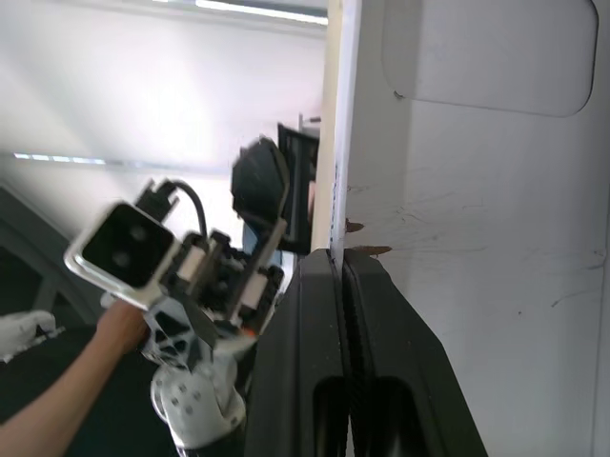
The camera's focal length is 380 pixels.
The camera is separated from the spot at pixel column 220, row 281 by 22.2 centimetres.
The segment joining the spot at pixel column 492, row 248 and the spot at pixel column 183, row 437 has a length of 27.9 centimetres.
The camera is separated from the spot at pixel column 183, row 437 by 29.6 centimetres.
